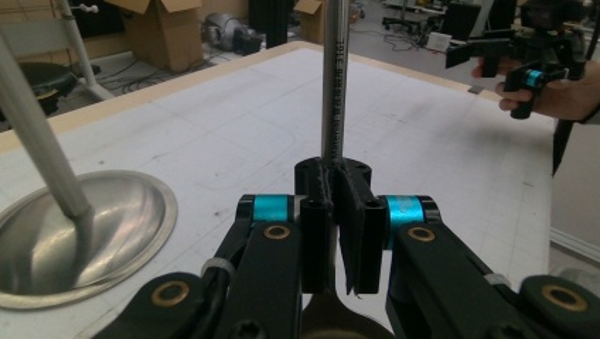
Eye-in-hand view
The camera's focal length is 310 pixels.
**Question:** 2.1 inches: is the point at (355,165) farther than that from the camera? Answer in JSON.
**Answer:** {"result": true}

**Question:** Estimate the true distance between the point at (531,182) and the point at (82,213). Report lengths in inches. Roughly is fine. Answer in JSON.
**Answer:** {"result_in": 18}

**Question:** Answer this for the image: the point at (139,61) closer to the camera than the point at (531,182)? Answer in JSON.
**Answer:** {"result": false}

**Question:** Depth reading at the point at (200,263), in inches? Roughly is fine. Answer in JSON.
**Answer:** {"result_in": 9}

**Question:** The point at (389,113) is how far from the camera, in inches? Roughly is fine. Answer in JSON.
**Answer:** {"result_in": 19}

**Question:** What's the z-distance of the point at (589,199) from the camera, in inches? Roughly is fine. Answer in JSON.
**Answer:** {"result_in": 41}

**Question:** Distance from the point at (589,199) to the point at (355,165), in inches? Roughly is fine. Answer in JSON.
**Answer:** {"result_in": 54}

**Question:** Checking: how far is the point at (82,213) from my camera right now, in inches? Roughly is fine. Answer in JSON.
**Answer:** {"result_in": 10}

